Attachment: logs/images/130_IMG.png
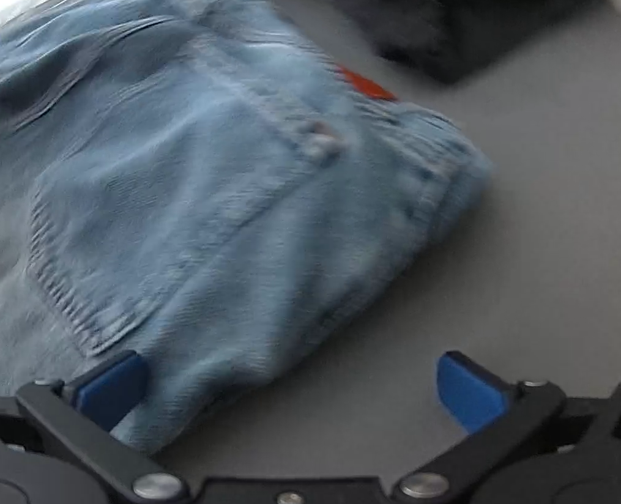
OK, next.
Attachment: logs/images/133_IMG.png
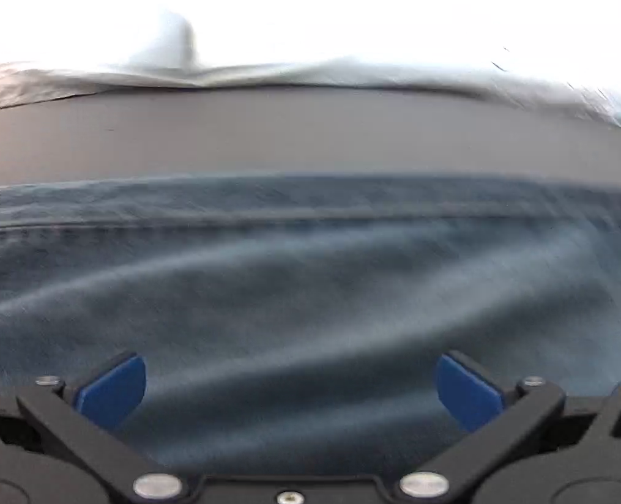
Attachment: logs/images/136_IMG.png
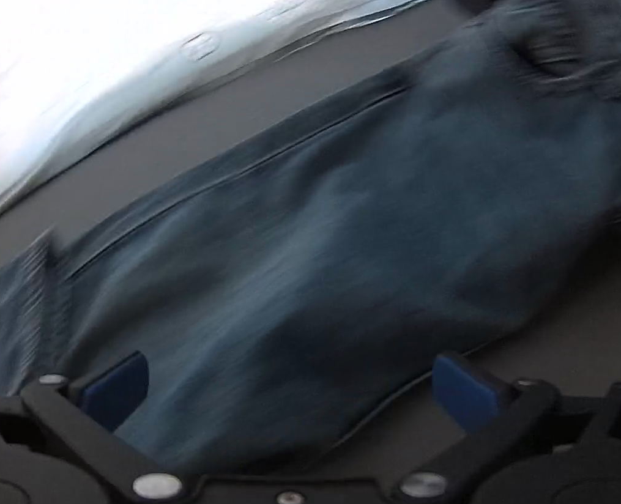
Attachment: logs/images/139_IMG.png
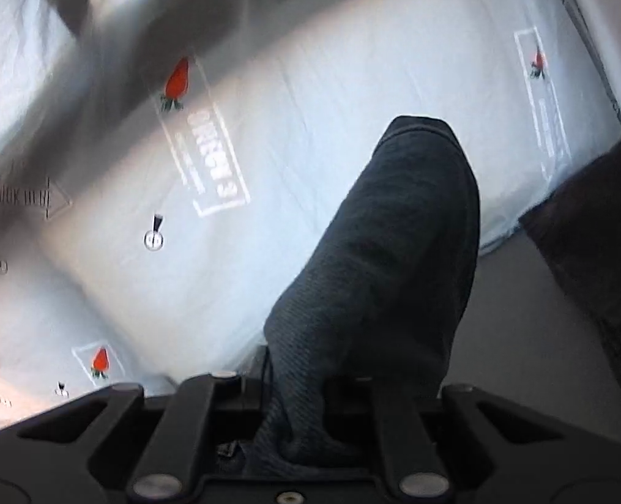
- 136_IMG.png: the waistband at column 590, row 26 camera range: 19.6 cm.
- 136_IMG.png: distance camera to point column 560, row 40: 20.6 cm.
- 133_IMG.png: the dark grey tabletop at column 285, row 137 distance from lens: 38.2 cm.
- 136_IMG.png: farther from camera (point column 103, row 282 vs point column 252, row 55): Point column 252, row 55.
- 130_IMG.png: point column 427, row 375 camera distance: 15.7 cm.
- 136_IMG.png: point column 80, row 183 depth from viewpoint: 45.5 cm.
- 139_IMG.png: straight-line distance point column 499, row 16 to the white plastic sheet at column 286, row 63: 29.4 cm.
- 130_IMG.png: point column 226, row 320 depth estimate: 14.4 cm.
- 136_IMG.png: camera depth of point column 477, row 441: 6.8 cm.
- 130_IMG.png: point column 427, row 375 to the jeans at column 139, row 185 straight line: 13.7 cm.
